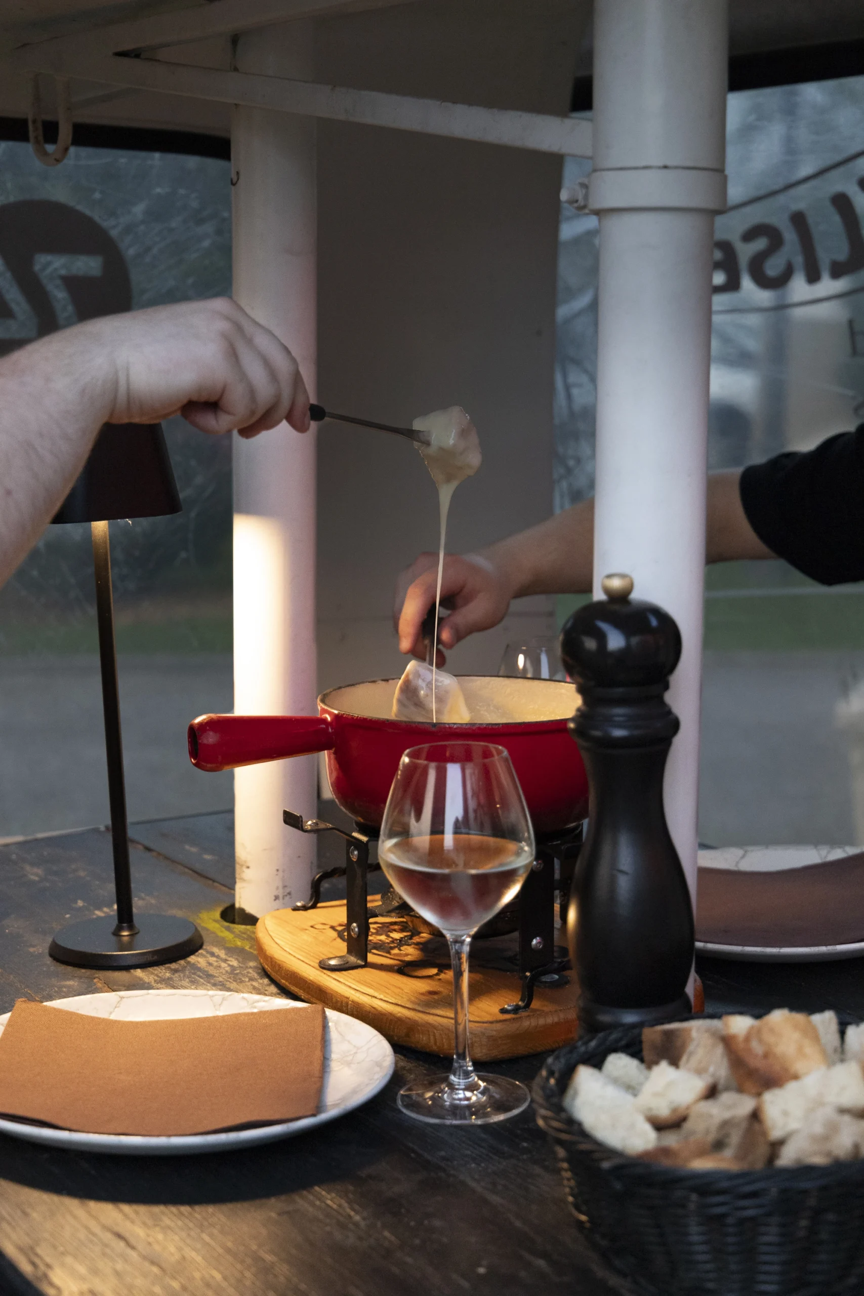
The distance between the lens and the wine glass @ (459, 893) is 1.23 metres.
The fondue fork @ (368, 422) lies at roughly 1.46 metres from the camera.
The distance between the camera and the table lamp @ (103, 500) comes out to 1.55 metres.
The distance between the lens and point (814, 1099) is 1.06 metres.
